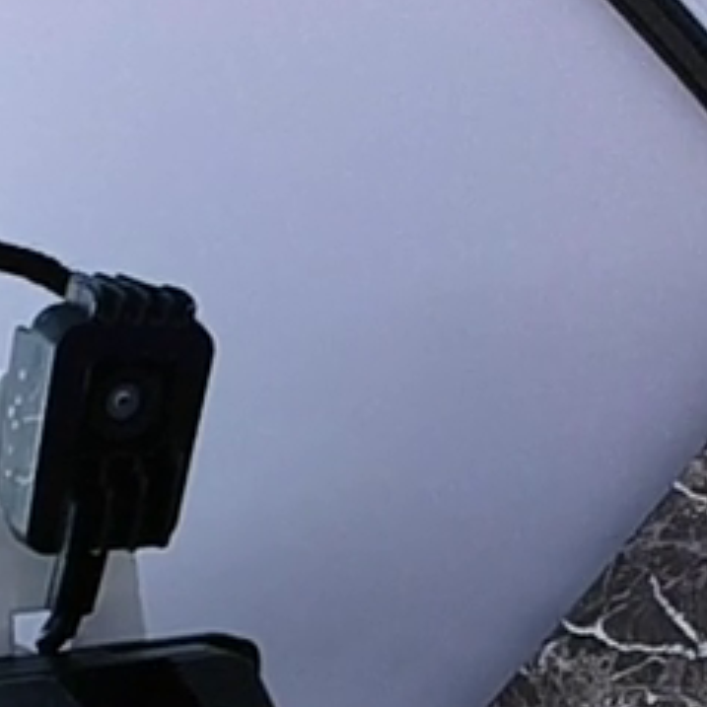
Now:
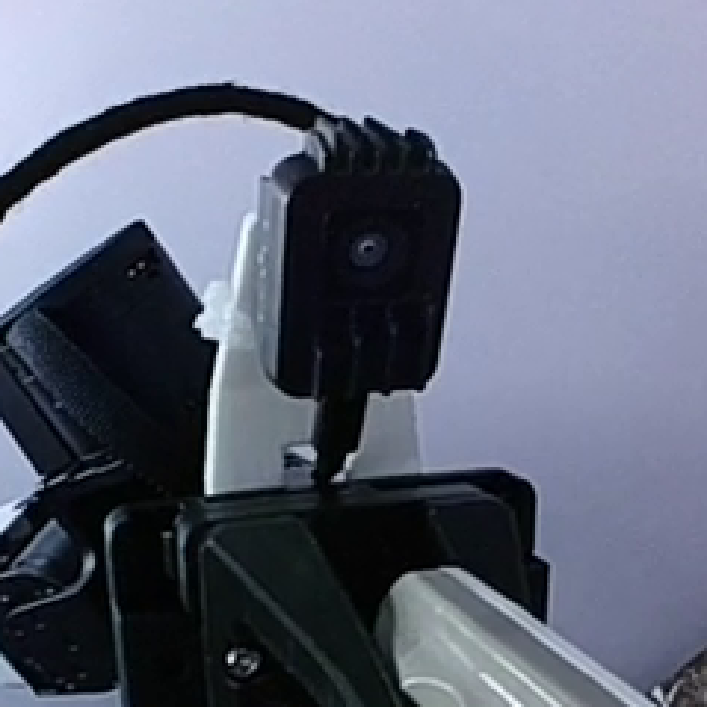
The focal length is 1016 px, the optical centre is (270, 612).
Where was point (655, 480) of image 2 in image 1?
[364, 602]
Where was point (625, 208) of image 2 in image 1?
[298, 340]
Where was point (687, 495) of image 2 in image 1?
[399, 611]
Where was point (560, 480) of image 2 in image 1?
[269, 617]
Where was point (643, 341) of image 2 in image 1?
[332, 468]
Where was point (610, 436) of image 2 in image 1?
[313, 566]
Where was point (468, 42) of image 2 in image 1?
[128, 197]
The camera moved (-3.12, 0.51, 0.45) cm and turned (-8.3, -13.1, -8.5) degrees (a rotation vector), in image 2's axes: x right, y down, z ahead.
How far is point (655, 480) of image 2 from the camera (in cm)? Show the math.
Match in image 1: (364, 602)
Lens distortion: too large to triangulate
Estimated depth ≈ 61.5 cm
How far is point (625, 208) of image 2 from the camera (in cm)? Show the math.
Match in image 1: (298, 340)
Lens distortion: too large to triangulate
Estimated depth ≈ 55.4 cm
